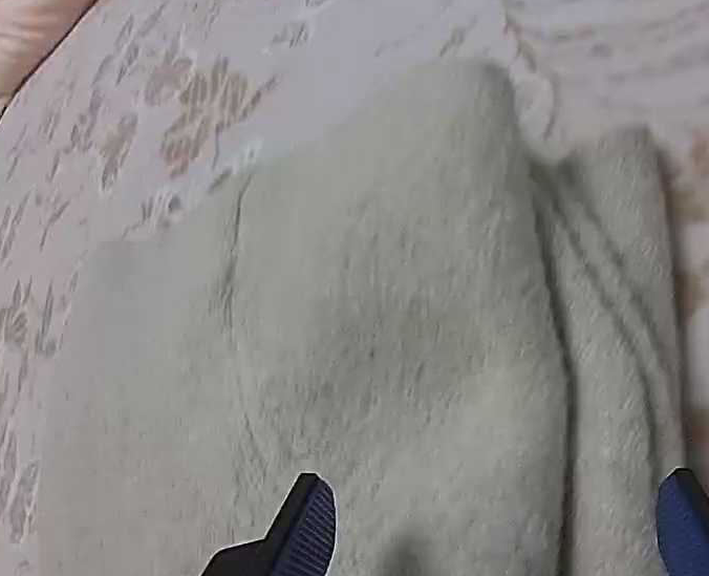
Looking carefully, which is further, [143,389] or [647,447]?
[143,389]

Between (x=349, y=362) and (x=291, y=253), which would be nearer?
(x=349, y=362)

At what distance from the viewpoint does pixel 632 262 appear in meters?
0.158

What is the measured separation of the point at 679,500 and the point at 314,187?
134mm

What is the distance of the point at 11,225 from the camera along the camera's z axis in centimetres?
71.9

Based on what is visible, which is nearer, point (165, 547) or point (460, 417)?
point (460, 417)

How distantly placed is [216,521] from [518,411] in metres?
0.093

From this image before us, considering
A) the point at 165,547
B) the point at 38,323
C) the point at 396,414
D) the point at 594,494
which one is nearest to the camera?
the point at 594,494

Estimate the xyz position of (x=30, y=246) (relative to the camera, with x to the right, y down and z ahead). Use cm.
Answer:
(-34.4, -4.7, 62.5)

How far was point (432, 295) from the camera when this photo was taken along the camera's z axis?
14.8cm

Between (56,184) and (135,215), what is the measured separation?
25.7cm

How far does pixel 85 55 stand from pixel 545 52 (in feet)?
2.479

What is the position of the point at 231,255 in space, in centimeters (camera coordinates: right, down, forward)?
(-4.1, -1.1, 21.4)

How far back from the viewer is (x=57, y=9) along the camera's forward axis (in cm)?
95.4

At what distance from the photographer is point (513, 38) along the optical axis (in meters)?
0.257

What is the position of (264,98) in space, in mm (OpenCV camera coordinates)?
(-57, -113, 380)

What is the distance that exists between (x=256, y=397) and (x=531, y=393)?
0.261 ft

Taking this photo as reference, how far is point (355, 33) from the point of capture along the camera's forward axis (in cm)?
34.3

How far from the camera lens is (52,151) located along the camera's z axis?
705mm

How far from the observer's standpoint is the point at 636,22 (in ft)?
0.709

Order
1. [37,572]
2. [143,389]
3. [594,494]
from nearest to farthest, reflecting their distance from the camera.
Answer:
1. [594,494]
2. [143,389]
3. [37,572]

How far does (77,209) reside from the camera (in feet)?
1.802

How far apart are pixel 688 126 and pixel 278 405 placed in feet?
0.498
